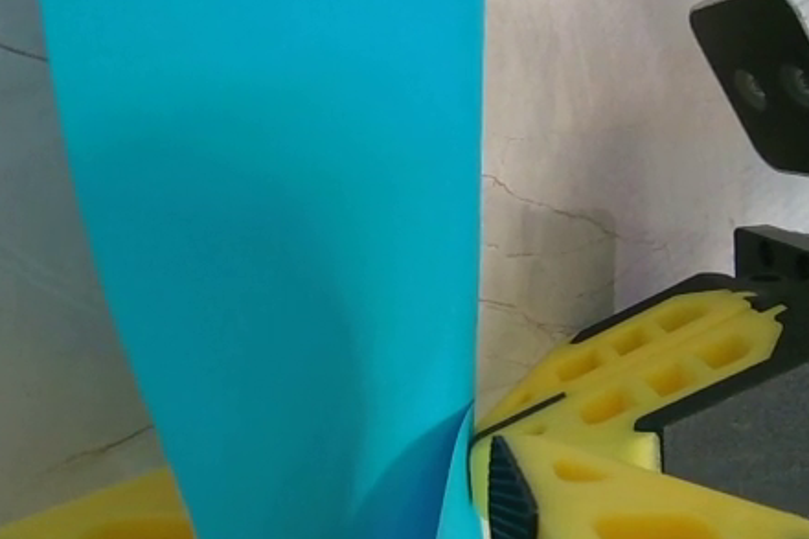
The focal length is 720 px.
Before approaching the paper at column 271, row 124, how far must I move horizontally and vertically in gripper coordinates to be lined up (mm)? Move 14 mm to the left and 44 mm up.
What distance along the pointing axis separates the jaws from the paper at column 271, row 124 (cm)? About 1.0 cm.
